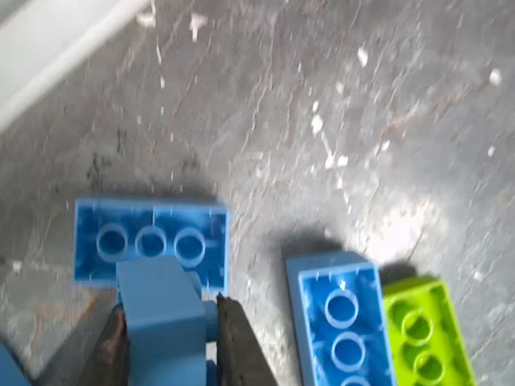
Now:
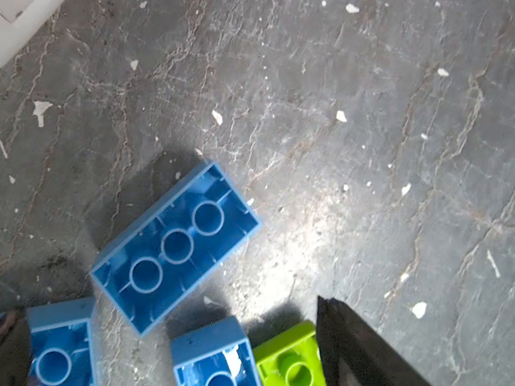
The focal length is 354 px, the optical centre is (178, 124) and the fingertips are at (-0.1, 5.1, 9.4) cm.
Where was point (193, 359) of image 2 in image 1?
[320, 270]
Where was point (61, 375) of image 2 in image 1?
[196, 256]
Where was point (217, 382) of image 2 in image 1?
[338, 302]
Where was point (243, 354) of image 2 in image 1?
[370, 280]
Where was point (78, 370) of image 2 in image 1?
[211, 257]
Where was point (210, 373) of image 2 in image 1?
[333, 291]
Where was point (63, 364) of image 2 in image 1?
[198, 248]
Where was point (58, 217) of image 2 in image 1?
[198, 124]
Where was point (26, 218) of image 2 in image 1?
[170, 119]
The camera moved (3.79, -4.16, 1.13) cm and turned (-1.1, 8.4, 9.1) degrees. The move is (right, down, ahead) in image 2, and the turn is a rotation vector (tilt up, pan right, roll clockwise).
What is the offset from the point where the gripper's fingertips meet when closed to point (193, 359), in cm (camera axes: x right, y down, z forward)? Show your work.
Match in image 1: (320, 270)
Lens distortion: small
With the camera's turn undone = (320, 270) rotated by (1.1, -8.4, -9.1) degrees = (281, 236)
Parallax in y = 236 - 359 = -123 px
Pixels from centre = 236 - 124 = 112 px
Depth = (focal length * move down - pixels from centre * move ahead) / parallax = (354 * (-4.16) - 112 * 1.13) / (-123) = (-1472.64 - 126.56) / (-123) = -1599.2 / (-123) = 13.0 cm
Right of the camera ~ 0.5 cm
Down from the camera ~ 8.1 cm
From the fingertips = (right, down, depth) - fingertips = (0.5, 8.1, 13.0) - (-0.1, 5.1, 9.4) = (0.6, 3.0, 3.6) cm
Would the fingertips close on that exact spot? no
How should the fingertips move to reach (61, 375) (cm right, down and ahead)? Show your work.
Match in image 1: (196, 256)
Lens distortion: small
With the camera's turn undone = (196, 256) rotated by (1.1, -8.4, -9.1) degrees = (164, 248)
Parallax in y = 248 - 375 = -127 px
Pixels from centre = 248 - 124 = 124 px
Depth = (focal length * move down - pixels from centre * move ahead) / parallax = (354 * (-4.16) - 124 * 1.13) / (-127) = (-1472.64 - 140.12) / (-127) = -1612.76 / (-127) = 12.7 cm
Right of the camera ~ -4.2 cm
Down from the camera ~ 8.4 cm
From the fingertips = (right, down, depth) - fingertips = (-4.2, 8.4, 12.7) - (-0.1, 5.1, 9.4) = (-4.1, 3.3, 3.3) cm
Would the fingertips close on that exact spot? no
